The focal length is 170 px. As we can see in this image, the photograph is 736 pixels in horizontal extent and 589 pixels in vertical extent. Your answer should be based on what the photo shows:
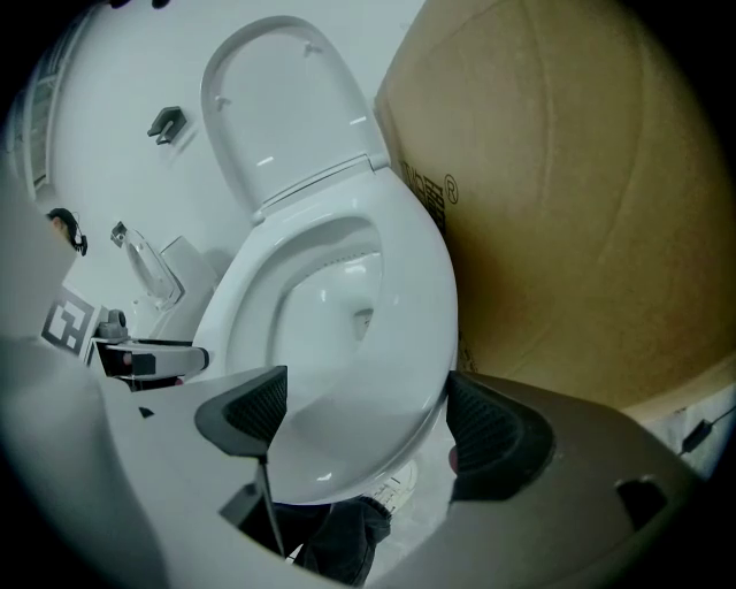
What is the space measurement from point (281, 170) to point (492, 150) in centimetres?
46.2

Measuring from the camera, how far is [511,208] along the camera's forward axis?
0.285 ft

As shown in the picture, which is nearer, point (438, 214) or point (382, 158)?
point (438, 214)

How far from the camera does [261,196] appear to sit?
0.396 metres

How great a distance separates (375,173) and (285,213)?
0.225 meters

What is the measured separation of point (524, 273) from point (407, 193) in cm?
18.2

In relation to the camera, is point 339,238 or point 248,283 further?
point 339,238

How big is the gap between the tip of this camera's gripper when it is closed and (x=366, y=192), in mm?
280

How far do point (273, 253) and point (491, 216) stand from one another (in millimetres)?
334

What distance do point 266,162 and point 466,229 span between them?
479 mm

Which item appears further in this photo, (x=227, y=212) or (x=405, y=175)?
(x=227, y=212)

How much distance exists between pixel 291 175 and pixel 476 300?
478 millimetres

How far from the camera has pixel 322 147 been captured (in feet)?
1.124

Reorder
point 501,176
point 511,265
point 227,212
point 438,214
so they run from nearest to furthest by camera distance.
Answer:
point 501,176, point 511,265, point 438,214, point 227,212

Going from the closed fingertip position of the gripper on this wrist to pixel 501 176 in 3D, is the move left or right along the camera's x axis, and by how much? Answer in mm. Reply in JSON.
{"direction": "right", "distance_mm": 95}

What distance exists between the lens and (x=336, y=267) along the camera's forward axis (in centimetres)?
42.6

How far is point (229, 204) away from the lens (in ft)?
2.196

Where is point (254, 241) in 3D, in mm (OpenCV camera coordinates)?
(-243, -104, 337)

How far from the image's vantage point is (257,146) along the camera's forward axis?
1.054ft

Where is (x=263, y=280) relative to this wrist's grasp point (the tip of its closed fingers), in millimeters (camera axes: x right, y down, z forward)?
(-186, -69, 196)

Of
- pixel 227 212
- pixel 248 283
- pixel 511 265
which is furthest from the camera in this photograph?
pixel 227 212

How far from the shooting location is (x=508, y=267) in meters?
0.109

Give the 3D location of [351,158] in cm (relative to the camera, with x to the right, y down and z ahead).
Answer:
(-3.4, -31.3, 36.0)

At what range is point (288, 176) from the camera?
14.85 inches

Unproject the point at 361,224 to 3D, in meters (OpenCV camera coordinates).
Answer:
(-0.007, -0.116, 0.306)

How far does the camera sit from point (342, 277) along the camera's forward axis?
0.428m
